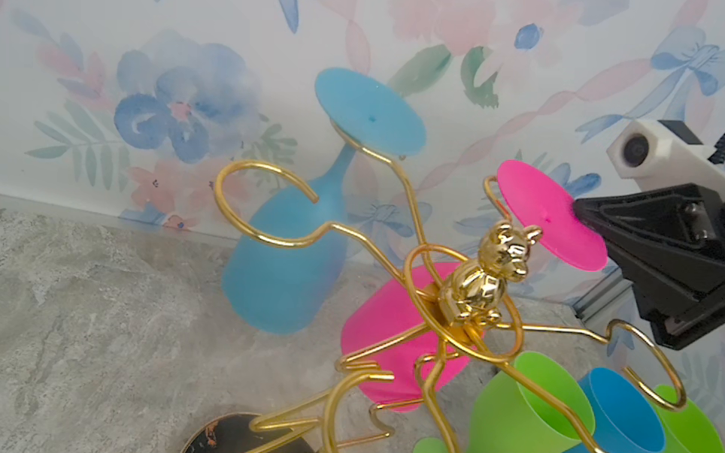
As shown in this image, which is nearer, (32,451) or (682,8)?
(32,451)

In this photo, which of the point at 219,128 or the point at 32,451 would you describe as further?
the point at 219,128

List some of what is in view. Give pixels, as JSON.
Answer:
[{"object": "light blue wine glass", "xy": [283, 264]}, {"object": "gold wire wine glass rack", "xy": [450, 341]}, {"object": "pink wine glass", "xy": [374, 324]}]

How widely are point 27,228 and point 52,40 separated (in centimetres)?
17.7

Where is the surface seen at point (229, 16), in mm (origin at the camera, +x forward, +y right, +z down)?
(476, -129, -183)

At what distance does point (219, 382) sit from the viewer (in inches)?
18.96

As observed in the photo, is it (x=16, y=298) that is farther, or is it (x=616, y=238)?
(x=16, y=298)

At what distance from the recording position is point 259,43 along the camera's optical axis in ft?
1.651

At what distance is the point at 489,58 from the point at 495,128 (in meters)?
0.098

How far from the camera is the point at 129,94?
0.490 metres

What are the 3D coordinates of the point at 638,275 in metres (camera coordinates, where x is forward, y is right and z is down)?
(0.329, 0.160, 0.029)

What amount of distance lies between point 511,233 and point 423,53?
37.9 centimetres

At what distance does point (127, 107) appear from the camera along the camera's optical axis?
0.496 m

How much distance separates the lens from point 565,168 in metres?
0.762

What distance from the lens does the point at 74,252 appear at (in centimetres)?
49.0

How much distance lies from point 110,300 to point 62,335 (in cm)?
6.0

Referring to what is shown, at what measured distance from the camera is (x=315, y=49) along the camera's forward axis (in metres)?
0.527

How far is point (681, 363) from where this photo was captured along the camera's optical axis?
89.0 centimetres
